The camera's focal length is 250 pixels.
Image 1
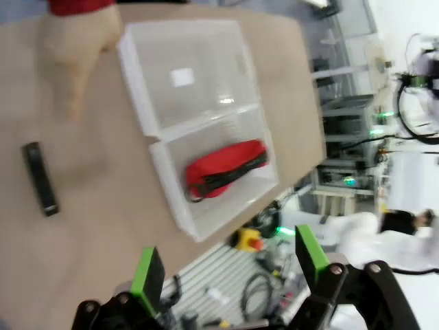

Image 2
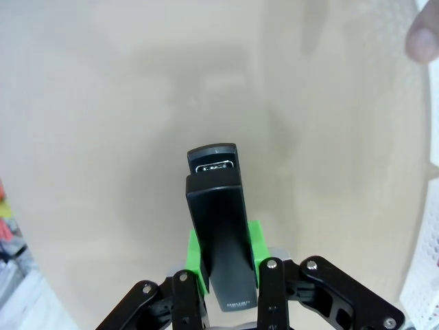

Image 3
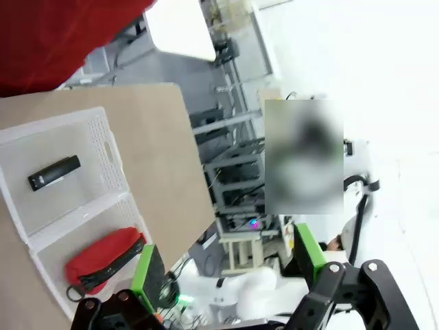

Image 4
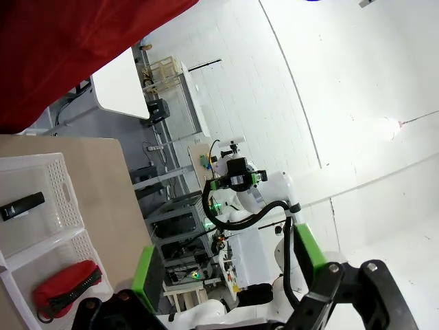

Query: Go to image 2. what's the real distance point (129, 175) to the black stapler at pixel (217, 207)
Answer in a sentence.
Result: A string stretched from point (129, 175) to the black stapler at pixel (217, 207) would measure 6.9cm.
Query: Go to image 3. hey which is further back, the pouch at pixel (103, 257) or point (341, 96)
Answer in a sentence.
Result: Comparing the pouch at pixel (103, 257) with point (341, 96), the object at greater depth is point (341, 96).
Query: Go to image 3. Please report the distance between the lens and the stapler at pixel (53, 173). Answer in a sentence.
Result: The range from the camera to the stapler at pixel (53, 173) is 45.2cm.
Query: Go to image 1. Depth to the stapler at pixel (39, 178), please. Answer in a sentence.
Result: The stapler at pixel (39, 178) is at a depth of 31.1cm.
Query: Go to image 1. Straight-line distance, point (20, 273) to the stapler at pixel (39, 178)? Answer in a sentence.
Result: Going straight from point (20, 273) to the stapler at pixel (39, 178) covers 16.1cm.
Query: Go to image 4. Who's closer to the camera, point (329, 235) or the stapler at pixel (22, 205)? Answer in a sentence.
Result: Between point (329, 235) and the stapler at pixel (22, 205), the lens is nearest to the stapler at pixel (22, 205).
